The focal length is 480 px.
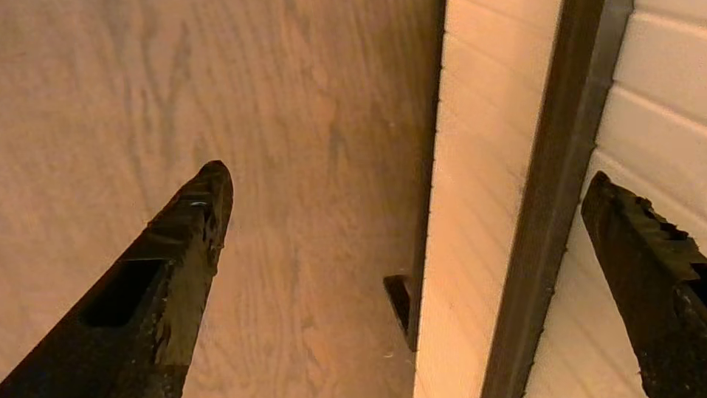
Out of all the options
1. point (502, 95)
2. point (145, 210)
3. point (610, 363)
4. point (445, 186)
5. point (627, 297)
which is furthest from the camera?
point (145, 210)

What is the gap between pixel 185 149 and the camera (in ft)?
1.331

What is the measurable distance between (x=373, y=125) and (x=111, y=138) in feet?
0.708

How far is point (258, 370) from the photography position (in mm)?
549

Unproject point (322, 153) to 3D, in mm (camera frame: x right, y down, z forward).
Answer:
(-27, -40, 433)

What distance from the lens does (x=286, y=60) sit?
38.4 centimetres

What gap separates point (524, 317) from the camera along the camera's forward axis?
19.2cm

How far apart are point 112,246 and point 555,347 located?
1.277 ft

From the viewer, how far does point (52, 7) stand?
1.106 feet

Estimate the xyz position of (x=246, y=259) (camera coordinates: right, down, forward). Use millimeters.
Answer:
(-105, 60, 472)

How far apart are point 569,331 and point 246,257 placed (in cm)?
35.0

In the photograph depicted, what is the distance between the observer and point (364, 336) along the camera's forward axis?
0.558 m

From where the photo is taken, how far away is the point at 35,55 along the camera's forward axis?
0.350 metres

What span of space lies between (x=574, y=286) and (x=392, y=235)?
32.7 cm

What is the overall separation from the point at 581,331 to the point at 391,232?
0.328 m

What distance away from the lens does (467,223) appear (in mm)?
277

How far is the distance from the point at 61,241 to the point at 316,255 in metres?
0.228

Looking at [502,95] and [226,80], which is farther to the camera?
[226,80]

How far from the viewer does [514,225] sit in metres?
0.223

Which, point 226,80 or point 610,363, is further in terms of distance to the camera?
point 226,80

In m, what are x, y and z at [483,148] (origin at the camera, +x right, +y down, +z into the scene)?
(0.067, -0.026, 0.245)

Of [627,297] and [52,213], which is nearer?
[627,297]

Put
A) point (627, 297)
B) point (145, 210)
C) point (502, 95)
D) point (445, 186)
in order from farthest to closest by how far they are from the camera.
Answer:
1. point (145, 210)
2. point (445, 186)
3. point (502, 95)
4. point (627, 297)
